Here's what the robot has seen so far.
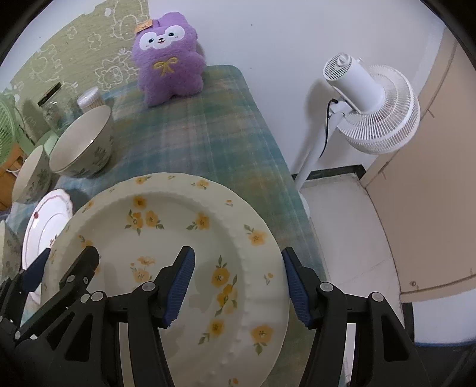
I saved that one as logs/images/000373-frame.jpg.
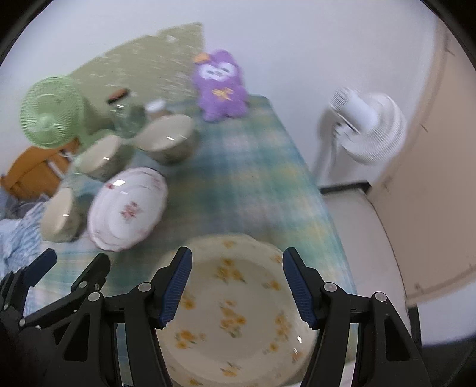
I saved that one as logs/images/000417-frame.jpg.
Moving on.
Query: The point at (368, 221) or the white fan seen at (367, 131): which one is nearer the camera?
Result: The white fan seen at (367, 131).
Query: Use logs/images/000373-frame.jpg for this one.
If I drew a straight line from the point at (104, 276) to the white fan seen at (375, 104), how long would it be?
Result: 0.578 m.
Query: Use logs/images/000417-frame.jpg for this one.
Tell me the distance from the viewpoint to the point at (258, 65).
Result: 0.456 m.
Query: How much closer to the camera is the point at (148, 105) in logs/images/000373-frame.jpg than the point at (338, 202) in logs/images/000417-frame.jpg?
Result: 0.831 m.
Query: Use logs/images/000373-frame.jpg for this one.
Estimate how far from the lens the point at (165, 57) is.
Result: 0.226 m.
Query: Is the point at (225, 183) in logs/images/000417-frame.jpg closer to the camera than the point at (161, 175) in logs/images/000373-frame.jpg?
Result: No.
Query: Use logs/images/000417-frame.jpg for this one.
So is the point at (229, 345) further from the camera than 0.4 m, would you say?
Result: No.
